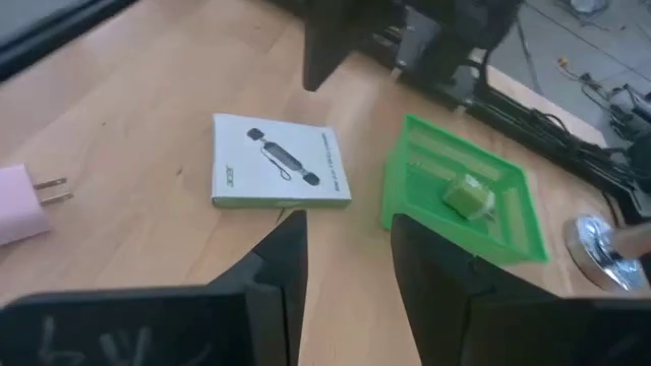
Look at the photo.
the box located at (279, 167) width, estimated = 11.5 cm.
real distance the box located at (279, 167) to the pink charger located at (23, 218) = 16.6 cm.
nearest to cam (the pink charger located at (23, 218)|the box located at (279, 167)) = The pink charger.
